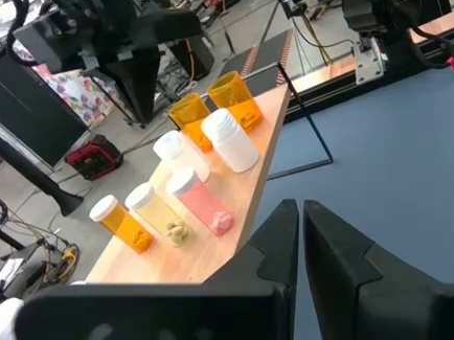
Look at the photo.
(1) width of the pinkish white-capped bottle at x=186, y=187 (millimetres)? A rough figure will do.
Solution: About 23 mm, judging by the image.
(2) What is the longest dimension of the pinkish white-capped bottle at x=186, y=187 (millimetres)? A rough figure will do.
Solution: Roughly 65 mm at its longest.
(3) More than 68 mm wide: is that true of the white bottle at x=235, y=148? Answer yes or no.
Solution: no
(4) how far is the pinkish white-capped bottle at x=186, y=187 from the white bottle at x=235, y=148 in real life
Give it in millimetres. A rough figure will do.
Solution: About 85 mm apart.
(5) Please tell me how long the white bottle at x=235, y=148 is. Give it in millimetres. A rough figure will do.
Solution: My estimate is 65 mm.
